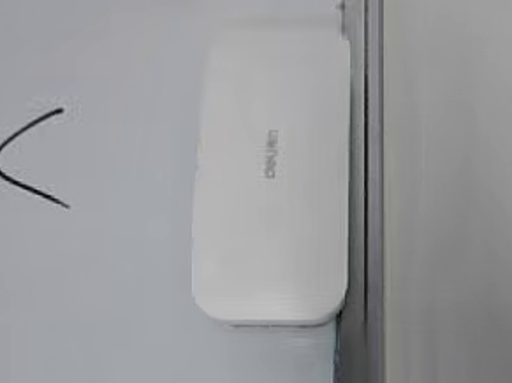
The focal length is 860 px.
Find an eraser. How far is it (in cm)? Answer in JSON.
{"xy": [275, 183], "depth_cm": 35.2}
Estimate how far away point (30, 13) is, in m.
0.407
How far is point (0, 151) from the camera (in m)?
0.380
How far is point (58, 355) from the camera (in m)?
0.344
